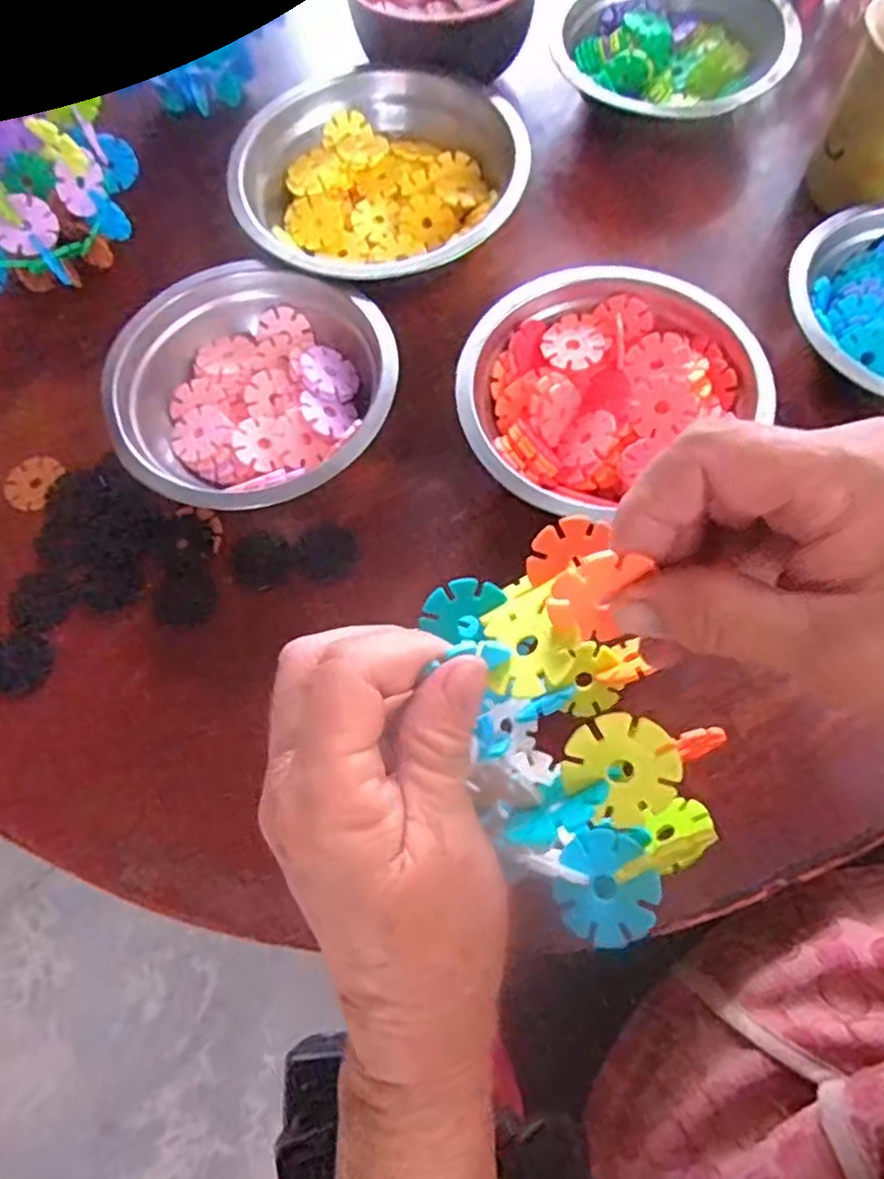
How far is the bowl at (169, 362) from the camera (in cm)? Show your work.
Edge pixels: (101, 386), (398, 386)
Actual size ≈ 15.1 cm
Apparent size = 398 - 101 = 297 px
Focal length ≈ 720 px
Depth = focal length · actual size / apparent size = 720 · 15.1 / 297 = 36.6 cm
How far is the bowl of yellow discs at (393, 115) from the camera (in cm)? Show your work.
Edge pixels: (227, 173), (531, 173)
Actual size ≈ 17.6 cm
Apparent size = 531 - 227 = 304 px
Depth = focal length · actual size / apparent size = 720 · 17.6 / 304 = 41.7 cm
